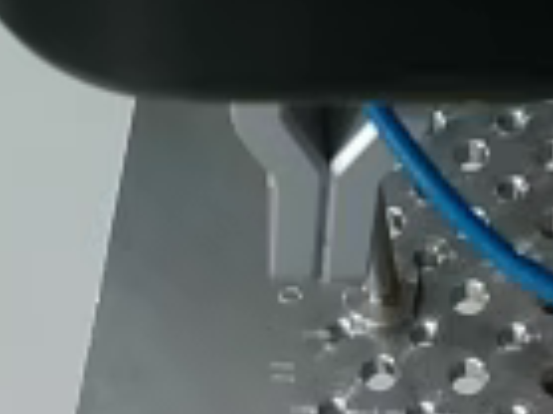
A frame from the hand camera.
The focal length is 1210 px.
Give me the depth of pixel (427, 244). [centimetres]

It's 29.7 cm away.

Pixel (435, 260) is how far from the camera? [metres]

Looks like 0.299 m.

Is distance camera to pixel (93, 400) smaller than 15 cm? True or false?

False.

